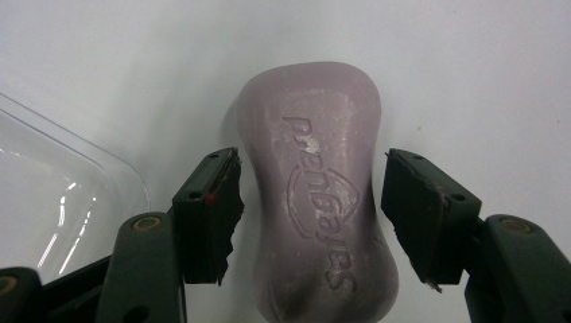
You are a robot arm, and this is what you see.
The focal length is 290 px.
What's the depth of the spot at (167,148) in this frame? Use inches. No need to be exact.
5 inches.
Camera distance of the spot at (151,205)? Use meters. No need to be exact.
0.13 meters.
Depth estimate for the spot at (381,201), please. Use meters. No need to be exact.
0.10 meters.
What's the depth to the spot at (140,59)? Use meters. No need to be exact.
0.13 meters.
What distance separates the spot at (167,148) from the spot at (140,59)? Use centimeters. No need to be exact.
4 centimeters.
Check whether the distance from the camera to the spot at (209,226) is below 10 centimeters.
Yes.
